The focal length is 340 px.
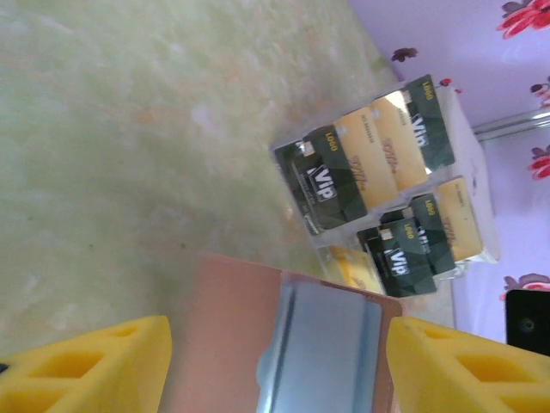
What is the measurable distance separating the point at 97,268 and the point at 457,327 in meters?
0.742

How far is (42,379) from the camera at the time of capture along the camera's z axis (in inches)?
2.31

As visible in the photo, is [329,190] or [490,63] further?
[490,63]

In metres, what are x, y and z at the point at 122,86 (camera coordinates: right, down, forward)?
(-0.086, -0.068, 0.189)

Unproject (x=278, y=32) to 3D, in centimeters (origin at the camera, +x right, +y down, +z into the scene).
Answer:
(0.3, -16.7, 32.2)

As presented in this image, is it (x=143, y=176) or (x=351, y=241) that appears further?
(x=351, y=241)

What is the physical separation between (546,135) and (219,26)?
2.449 ft

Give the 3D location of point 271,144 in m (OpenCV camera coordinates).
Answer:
(-0.003, -0.052, 0.287)

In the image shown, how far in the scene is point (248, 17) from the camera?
291mm

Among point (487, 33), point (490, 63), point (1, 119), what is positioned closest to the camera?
point (1, 119)

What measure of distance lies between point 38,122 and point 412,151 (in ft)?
0.886

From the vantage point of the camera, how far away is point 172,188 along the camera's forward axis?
20.5cm

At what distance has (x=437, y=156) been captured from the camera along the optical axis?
30.9cm

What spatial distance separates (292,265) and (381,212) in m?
0.097

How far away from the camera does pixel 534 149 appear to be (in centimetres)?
70.2

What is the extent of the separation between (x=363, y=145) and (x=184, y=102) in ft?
0.495

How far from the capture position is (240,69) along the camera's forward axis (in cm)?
27.1

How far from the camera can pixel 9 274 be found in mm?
138

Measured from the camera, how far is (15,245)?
0.462 ft

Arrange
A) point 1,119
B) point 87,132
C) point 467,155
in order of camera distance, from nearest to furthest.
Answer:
point 1,119, point 87,132, point 467,155

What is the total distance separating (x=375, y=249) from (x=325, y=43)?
0.247m

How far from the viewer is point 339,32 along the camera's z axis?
437 millimetres
